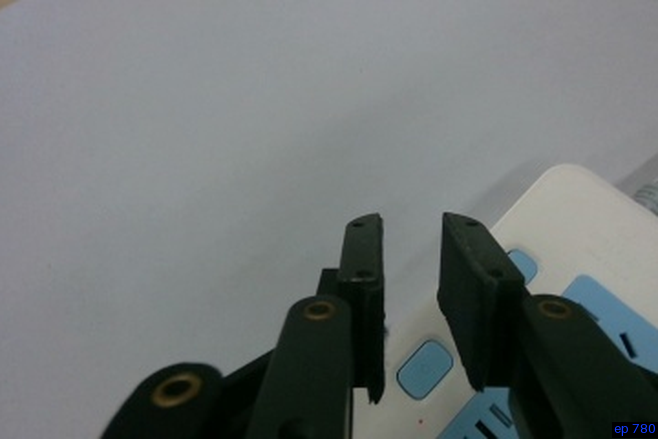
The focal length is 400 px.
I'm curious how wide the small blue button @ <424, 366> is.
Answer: 12 mm
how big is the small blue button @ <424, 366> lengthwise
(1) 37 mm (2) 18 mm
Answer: (2) 18 mm
